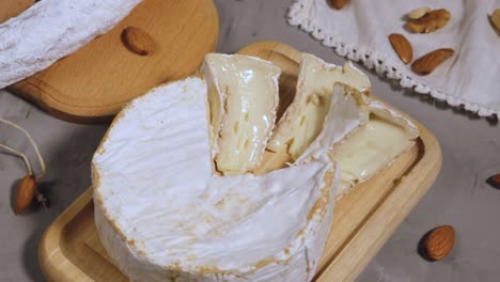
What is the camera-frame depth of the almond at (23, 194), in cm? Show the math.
Edge pixels: (29, 174), (19, 213)
Real span parallel to the image plane ≈ 2.2 cm
Span in pixels = √((29 - 19)² + (213 - 174)²) = 40 px
Focal length ≈ 980 px
Depth = focal length × real span / span in pixels = 980 × 2.2 / 40 = 53.9 cm
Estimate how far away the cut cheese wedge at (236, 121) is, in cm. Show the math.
Edge pixels: (240, 54), (240, 174)
Real span parallel to the image plane ≈ 6.3 cm
Span in pixels = 174 - 54 = 120 px
Depth = focal length × real span / span in pixels = 980 × 6.3 / 120 = 51.5 cm
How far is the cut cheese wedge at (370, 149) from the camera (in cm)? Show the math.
Edge pixels: (408, 118), (338, 197)
Real span parallel to the image plane ≈ 5.6 cm
Span in pixels = √((408 - 338)² + (197 - 118)²) = 106 px
Depth = focal length × real span / span in pixels = 980 × 5.6 / 106 = 51.8 cm
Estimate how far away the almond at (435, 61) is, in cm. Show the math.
Edge pixels: (413, 71), (453, 49)
Real span parallel to the image plane ≈ 2.8 cm
Span in pixels = √((453 - 413)² + (71 - 49)²) = 46 px
Depth = focal length × real span / span in pixels = 980 × 2.8 / 46 = 59.7 cm
